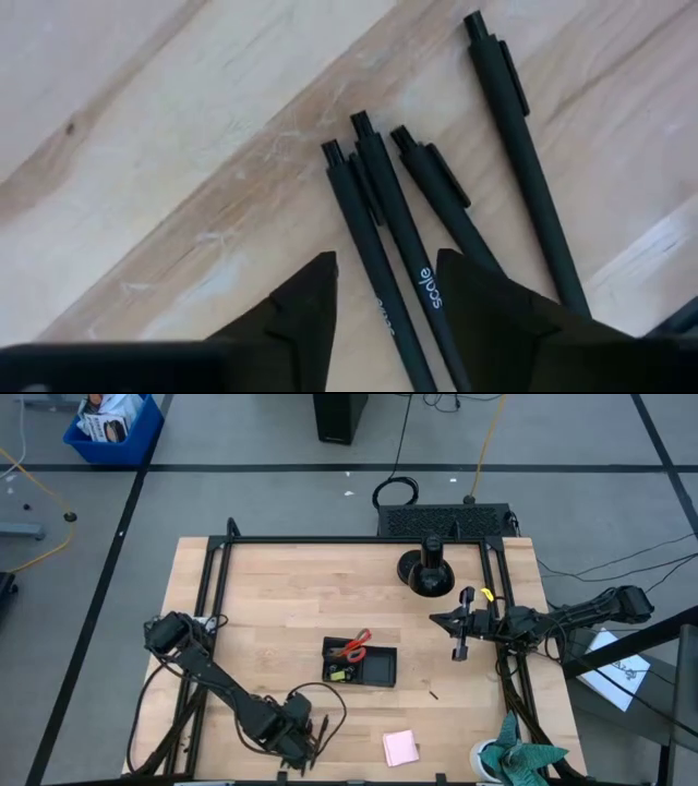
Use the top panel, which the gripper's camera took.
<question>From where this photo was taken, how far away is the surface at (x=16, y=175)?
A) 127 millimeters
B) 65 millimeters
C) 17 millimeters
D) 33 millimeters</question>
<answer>A)</answer>
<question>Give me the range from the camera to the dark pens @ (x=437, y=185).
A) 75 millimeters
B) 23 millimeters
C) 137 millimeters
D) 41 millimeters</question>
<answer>C)</answer>
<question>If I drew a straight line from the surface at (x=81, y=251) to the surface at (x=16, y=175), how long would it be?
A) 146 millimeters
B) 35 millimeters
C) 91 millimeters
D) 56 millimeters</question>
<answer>B)</answer>
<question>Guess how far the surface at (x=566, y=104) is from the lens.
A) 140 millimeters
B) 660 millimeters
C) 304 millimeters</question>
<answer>A)</answer>
